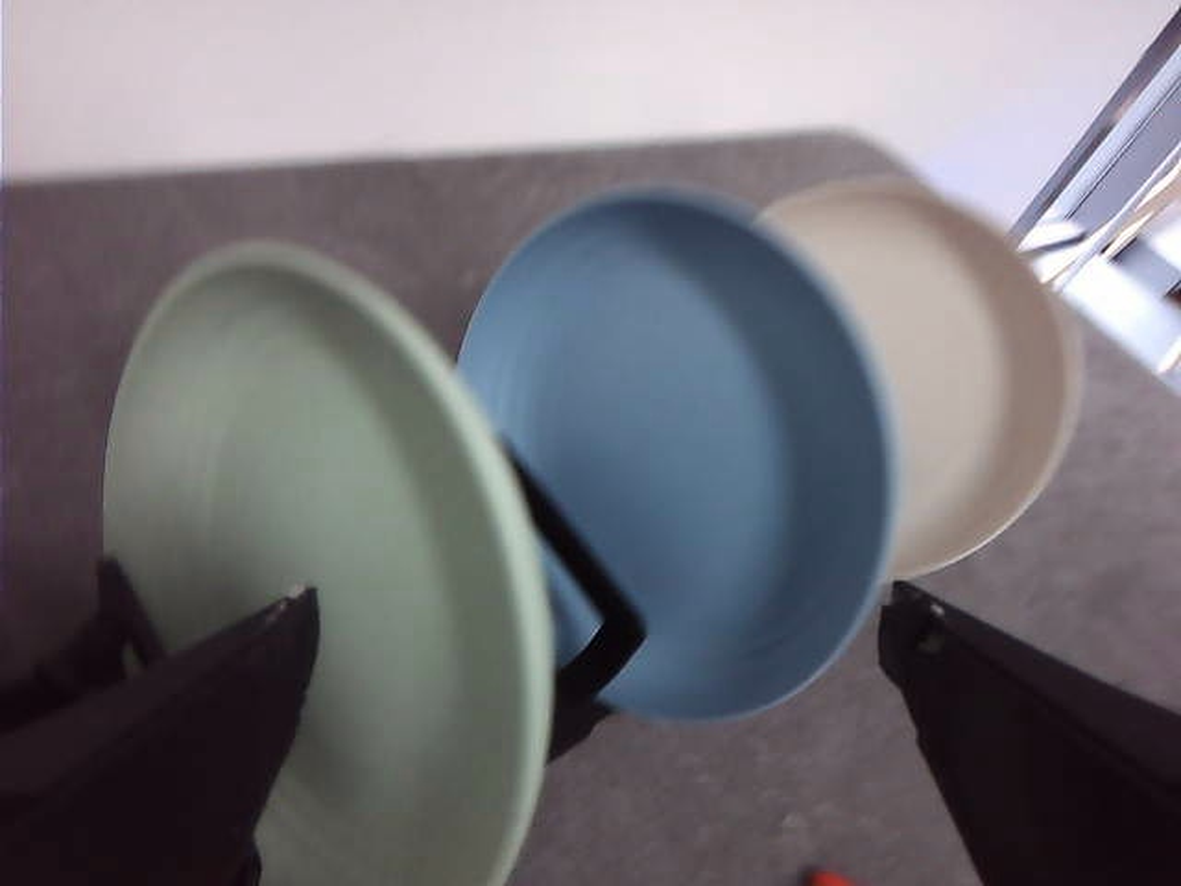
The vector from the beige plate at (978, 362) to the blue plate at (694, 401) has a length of 17.2 centimeters.
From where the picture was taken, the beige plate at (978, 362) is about 40.8 centimeters away.
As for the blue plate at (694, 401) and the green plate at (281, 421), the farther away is the blue plate.
